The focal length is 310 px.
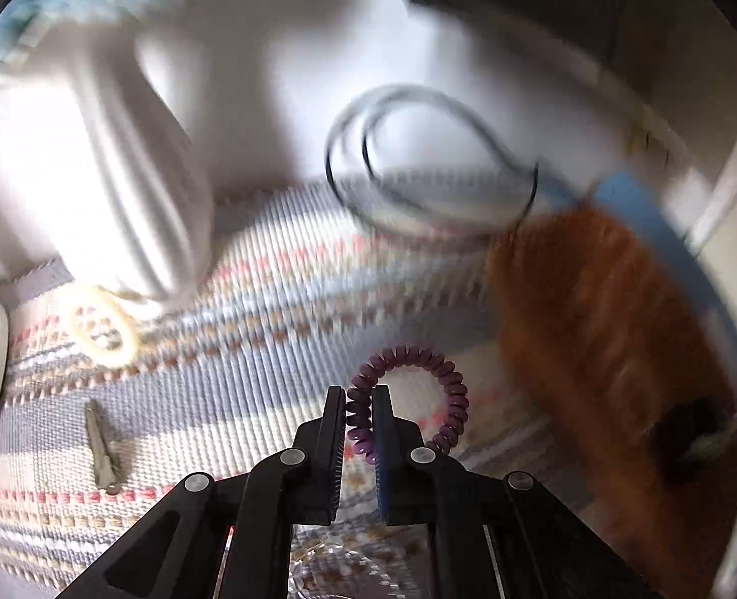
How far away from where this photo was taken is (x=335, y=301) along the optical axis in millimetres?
187

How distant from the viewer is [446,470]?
0.231 ft

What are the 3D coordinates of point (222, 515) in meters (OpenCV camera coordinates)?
(-0.037, 0.055, 0.059)

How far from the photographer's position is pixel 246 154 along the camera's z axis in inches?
8.23

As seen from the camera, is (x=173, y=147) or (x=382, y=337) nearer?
(x=173, y=147)

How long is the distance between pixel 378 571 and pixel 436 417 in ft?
0.282

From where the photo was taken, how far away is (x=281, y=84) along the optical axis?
177 mm

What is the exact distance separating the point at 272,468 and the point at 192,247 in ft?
0.406

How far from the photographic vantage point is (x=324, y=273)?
197mm

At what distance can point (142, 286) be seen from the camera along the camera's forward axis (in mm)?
126

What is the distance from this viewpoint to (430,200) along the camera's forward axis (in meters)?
0.258

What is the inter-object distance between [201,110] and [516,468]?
29.9cm

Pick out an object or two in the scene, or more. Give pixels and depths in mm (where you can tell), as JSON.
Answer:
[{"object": "cream ring", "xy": [100, 329]}, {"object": "striped mat", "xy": [245, 366], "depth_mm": 153}, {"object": "metal clip", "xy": [100, 447]}, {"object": "purple spiral hair tie", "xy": [450, 372]}, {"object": "white ribbed vase", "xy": [112, 179], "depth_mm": 87}]

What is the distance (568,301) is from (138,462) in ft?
0.957

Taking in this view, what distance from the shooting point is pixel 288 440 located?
0.135 metres

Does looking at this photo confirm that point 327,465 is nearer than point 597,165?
Yes

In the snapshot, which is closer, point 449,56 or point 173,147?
point 173,147

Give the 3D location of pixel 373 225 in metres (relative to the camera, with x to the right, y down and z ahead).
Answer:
(0.004, -0.055, 0.229)
